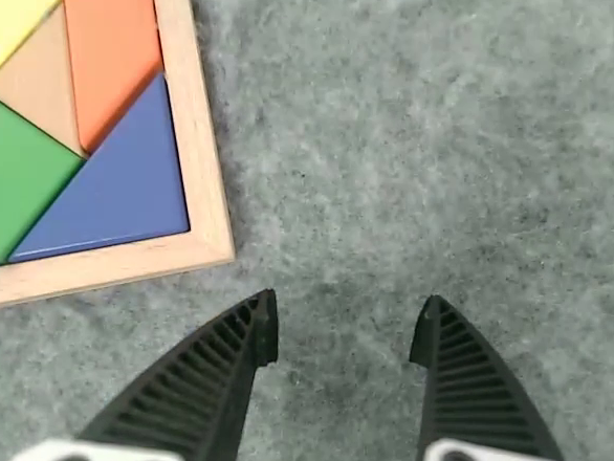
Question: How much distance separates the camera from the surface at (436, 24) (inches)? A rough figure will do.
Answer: Roughly 6 in from the viewpoint.

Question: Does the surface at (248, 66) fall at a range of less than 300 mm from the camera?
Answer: Yes.

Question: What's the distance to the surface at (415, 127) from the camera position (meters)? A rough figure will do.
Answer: The camera is 0.15 m from the surface at (415, 127).

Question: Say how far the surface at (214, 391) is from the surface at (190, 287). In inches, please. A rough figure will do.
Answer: 2 in or so.

